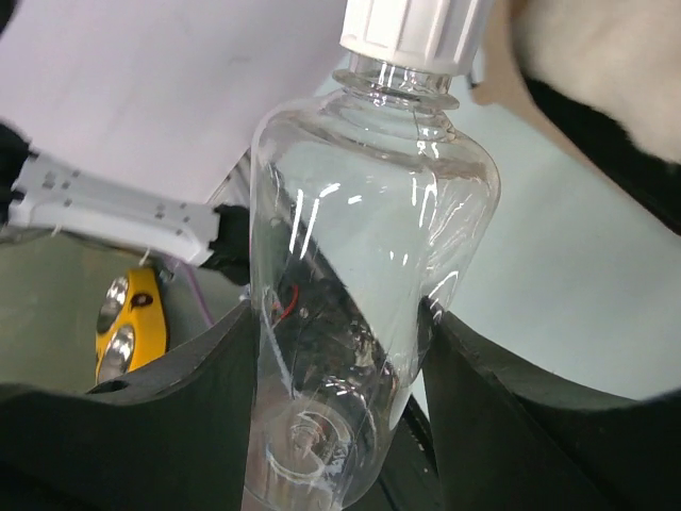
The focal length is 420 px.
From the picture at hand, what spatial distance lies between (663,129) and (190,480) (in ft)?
1.215

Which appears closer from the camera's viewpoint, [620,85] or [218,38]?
[620,85]

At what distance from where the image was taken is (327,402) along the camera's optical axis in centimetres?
13.2

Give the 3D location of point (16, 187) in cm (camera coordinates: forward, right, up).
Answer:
(39.1, -31.3, 6.7)

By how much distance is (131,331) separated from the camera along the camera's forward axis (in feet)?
2.522

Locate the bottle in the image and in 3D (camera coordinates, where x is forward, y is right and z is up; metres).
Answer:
[362, 245], at (0.111, 0.005, 0.003)

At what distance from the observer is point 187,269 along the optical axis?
82.7 cm

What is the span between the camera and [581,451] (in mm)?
51

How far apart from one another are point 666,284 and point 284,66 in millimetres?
652

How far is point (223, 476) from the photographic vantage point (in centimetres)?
9.2

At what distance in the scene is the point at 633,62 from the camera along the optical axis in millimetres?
306

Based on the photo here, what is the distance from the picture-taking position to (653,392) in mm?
313

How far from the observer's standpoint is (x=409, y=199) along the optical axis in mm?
107

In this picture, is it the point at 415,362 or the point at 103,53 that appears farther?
the point at 103,53

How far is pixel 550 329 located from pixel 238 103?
2.066 feet

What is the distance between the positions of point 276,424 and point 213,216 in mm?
405

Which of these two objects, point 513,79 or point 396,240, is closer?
point 396,240

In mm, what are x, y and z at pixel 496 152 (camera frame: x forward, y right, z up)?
(467, 170, 119)
